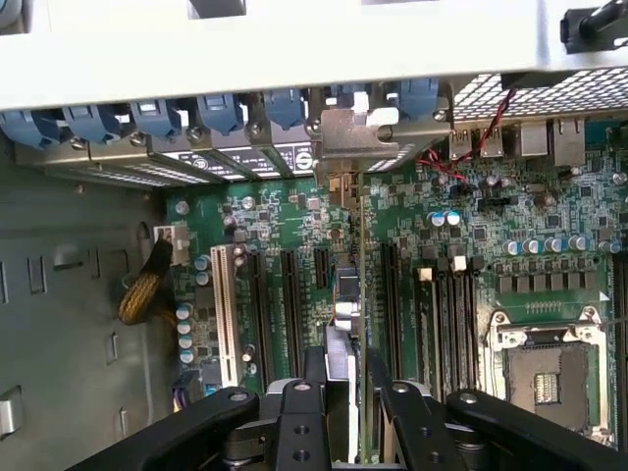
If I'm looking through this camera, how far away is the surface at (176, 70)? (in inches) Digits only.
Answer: 3.4
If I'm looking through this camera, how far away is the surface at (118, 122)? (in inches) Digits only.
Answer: 4.9
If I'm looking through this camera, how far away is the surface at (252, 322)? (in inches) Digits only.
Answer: 9.6
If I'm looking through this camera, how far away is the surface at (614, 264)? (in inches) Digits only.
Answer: 9.3
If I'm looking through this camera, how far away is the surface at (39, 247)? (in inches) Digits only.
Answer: 5.6
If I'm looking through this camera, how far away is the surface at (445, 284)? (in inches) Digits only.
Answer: 9.3
